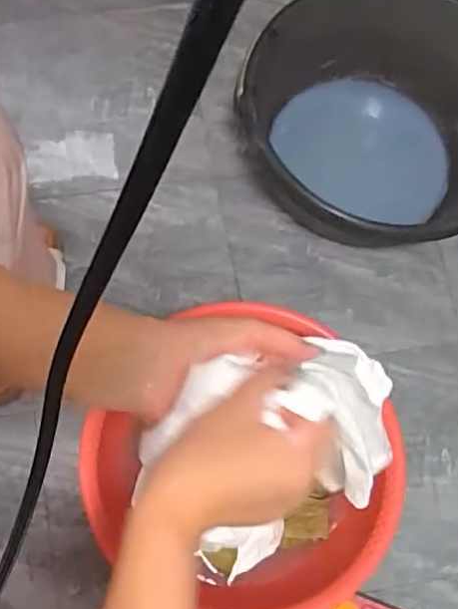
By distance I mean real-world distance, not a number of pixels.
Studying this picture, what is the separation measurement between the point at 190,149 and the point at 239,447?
0.813 meters

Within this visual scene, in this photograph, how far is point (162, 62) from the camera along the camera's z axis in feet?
3.679

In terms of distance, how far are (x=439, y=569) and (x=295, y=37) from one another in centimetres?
81.8

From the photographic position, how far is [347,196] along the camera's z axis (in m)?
0.990

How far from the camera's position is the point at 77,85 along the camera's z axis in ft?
3.264

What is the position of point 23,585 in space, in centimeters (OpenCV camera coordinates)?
(-26.2, 36.0, 72.2)

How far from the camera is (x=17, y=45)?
3.601 feet

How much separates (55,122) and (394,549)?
82.7cm

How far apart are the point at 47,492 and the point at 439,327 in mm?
616

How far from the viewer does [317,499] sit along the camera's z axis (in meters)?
0.776

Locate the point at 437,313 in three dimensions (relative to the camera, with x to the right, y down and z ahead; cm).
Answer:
(30.7, 1.9, 94.6)

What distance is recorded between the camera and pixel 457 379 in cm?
91.3

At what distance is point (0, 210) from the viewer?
0.392m

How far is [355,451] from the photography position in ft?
1.676

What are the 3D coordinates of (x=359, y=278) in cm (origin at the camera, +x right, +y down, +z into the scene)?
(19.3, -3.3, 94.9)

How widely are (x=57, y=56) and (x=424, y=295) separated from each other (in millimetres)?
698

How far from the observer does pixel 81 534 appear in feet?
2.514
